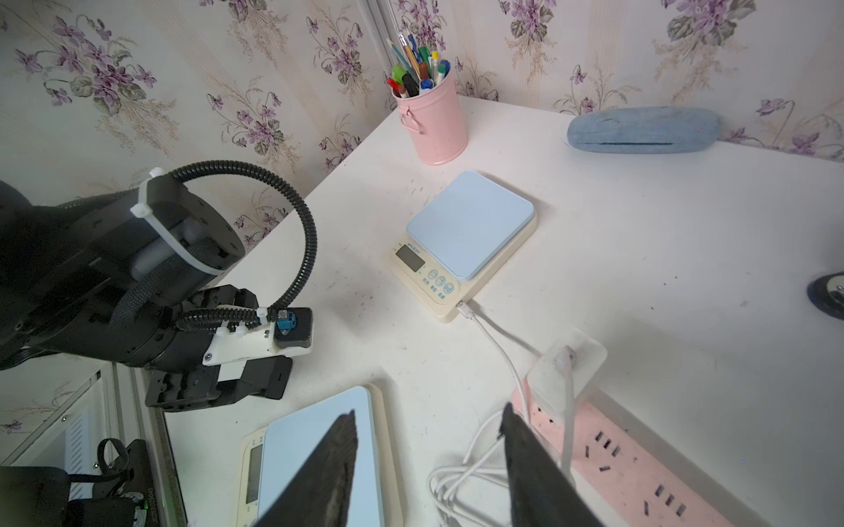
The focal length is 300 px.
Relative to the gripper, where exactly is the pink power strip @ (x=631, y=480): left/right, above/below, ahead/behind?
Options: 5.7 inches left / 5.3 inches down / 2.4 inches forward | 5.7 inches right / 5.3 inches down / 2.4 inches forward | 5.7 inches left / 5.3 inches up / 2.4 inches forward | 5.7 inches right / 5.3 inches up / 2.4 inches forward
5.7 inches right / 5.3 inches down / 2.4 inches forward
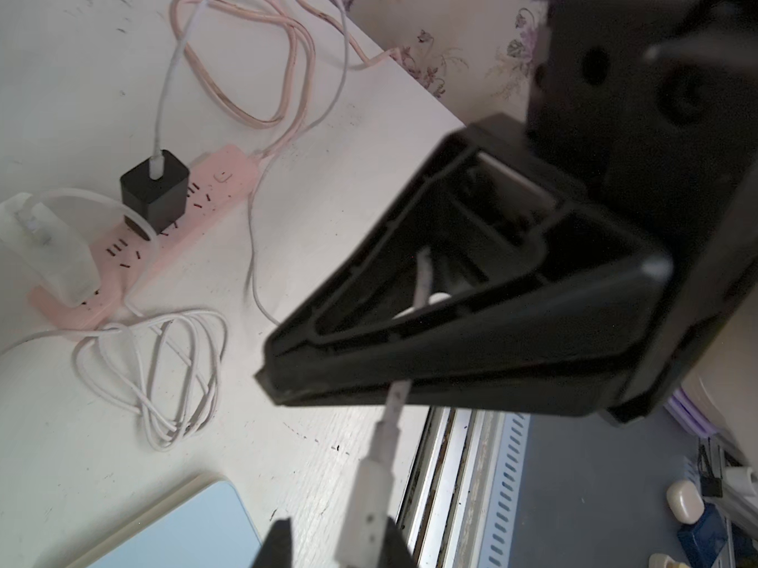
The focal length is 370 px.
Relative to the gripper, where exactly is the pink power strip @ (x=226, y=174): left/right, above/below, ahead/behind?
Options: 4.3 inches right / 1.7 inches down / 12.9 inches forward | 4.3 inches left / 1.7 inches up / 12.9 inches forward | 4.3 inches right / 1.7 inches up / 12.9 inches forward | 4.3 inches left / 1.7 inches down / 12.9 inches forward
4.3 inches left / 1.7 inches up / 12.9 inches forward
